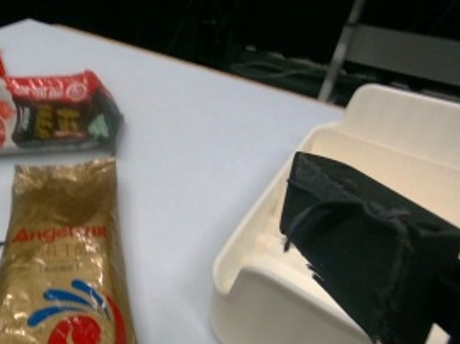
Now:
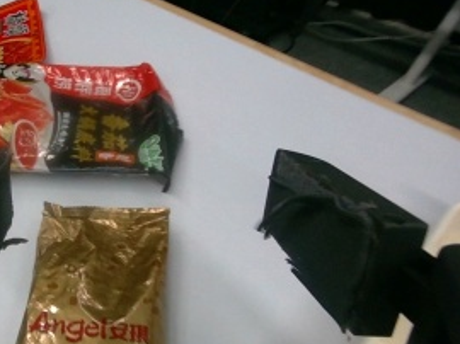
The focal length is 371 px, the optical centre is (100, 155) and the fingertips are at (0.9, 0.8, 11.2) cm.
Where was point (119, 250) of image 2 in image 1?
[79, 191]
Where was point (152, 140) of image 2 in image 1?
[98, 118]
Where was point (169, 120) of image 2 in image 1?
[111, 107]
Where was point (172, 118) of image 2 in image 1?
[114, 107]
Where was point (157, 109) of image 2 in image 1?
[100, 100]
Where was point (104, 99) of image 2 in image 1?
[57, 100]
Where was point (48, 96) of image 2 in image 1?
[10, 98]
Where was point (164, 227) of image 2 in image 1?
[113, 174]
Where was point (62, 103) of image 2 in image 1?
[22, 102]
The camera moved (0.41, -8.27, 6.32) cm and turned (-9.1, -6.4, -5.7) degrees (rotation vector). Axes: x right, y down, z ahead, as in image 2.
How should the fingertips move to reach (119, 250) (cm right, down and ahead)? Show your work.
Same point in image 1: (79, 191)
Lens distortion: small
Without the rotation = (79, 191) rotated by (9.1, 6.4, 5.7) degrees = (120, 132)
Disparity in y = 132 - 250 = -118 px
Pixels from centre = 132 - 155 = -23 px
Depth = (focal length * move down - pixels from centre * move ahead) / disparity = (371 * (-8.27) - (-23) * 6.32) / (-118) = (-3068.17 - (-145.36)) / (-118) = -2922.81 / (-118) = 24.8 cm
Right of the camera = (x - centre x) * depth / focal length = (119 - 100) * 24.8 / 371 = 1.3 cm
Down from the camera = (y - centre y) * depth / focal length = (250 - 155) * 24.8 / 371 = 6.4 cm
Offset = (right, down, depth) - fingertips = (1.3, 6.4, 24.8) - (0.9, 0.8, 11.2) = (0.4, 5.6, 13.6) cm
Between the fingers? no
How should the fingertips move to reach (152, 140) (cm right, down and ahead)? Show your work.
Same point in image 1: (98, 118)
Lens distortion: small
Without the rotation = (98, 118) rotated by (9.1, 6.4, 5.7) degrees = (147, 59)
Disparity in y = 59 - 140 = -81 px
Pixels from centre = 59 - 155 = -96 px
Depth = (focal length * move down - pixels from centre * move ahead) / disparity = (371 * (-8.27) - (-96) * 6.32) / (-81) = (-3068.17 - (-606.72)) / (-81) = -2461.45 / (-81) = 30.4 cm
Right of the camera = (x - centre x) * depth / focal length = (152 - 100) * 30.4 / 371 = 4.3 cm
Down from the camera = (y - centre y) * depth / focal length = (140 - 155) * 30.4 / 371 = -1.2 cm
Offset = (right, down, depth) - fingertips = (4.3, -1.2, 30.4) - (0.9, 0.8, 11.2) = (3.4, -2.0, 19.2) cm
Between the fingers? no
